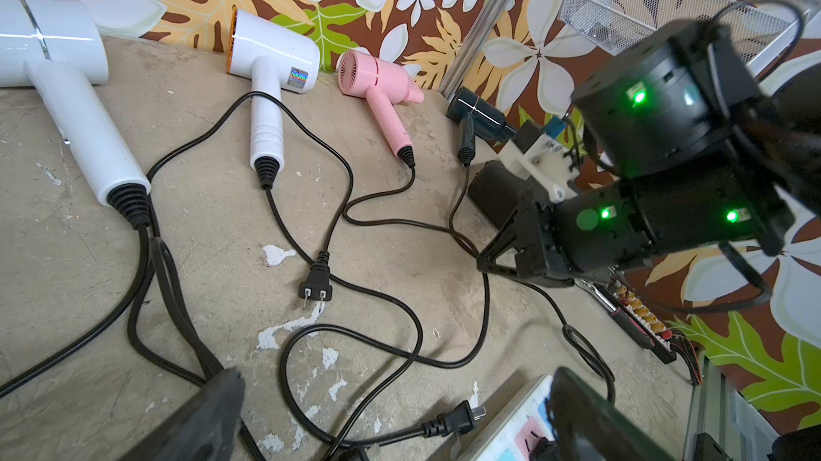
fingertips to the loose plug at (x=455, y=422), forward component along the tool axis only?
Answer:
The loose plug at (x=455, y=422): 0.09 m.
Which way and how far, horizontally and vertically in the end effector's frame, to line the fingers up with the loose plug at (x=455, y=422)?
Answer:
Shift 0.04 m to the right and 0.16 m down.
